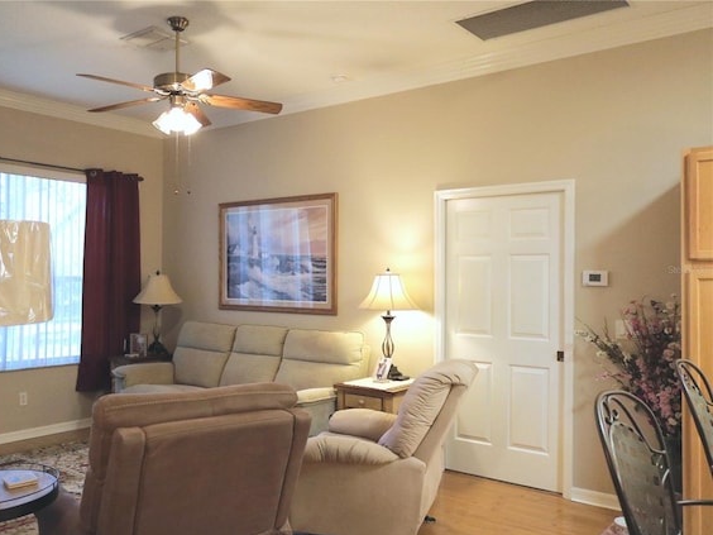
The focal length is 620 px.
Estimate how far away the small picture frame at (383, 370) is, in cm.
446.5
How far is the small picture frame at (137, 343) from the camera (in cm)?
576.2
